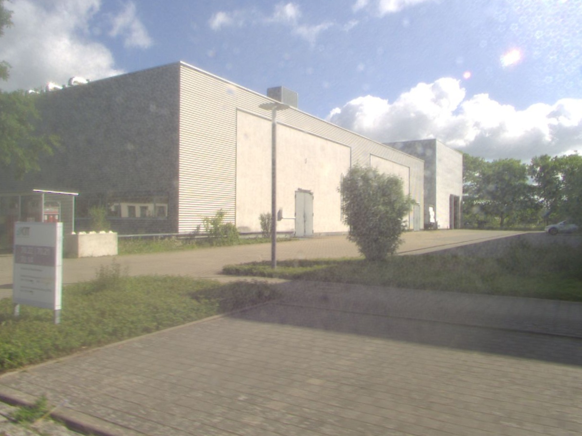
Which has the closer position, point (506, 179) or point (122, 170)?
point (122, 170)

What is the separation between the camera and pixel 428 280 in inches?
385

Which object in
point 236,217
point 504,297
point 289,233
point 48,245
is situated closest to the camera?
point 48,245

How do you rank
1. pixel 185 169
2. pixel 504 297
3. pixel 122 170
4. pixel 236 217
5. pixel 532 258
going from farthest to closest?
pixel 236 217, pixel 122 170, pixel 185 169, pixel 532 258, pixel 504 297

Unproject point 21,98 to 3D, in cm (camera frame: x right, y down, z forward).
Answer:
(-739, -317, 1287)

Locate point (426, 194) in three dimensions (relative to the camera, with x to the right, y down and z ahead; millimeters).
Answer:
(18711, -3149, 65869)

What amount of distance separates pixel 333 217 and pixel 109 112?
18.9 meters

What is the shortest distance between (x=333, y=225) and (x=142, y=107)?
18.5 m

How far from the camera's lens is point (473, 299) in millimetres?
8444

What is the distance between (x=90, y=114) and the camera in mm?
26609

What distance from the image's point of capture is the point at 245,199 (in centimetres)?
2772

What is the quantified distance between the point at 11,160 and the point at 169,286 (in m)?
9.80

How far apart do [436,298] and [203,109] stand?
1864cm

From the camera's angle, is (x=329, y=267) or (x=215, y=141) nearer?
(x=329, y=267)

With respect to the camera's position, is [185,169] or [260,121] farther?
[260,121]

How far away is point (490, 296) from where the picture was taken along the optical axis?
8.83 metres

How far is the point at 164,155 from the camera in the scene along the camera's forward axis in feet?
77.5

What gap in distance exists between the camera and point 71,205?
18.7 metres

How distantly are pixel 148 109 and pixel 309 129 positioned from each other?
13337 mm

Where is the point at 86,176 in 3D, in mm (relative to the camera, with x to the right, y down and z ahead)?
(-11605, -2287, 26746)

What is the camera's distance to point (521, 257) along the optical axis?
10921 millimetres

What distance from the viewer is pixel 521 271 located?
1085 centimetres

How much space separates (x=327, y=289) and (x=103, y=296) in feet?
14.2
